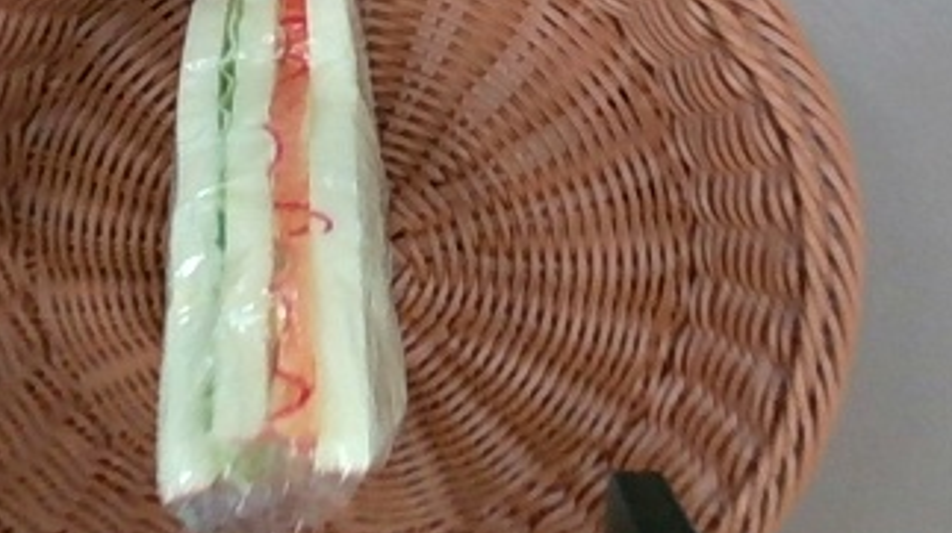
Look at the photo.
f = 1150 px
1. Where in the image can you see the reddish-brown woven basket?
<596, 139>
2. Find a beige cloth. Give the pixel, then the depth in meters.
not in this picture
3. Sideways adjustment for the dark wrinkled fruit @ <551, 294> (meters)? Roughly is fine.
no dark wrinkled fruit in this image
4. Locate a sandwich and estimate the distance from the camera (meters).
<275, 248>, 0.28 m
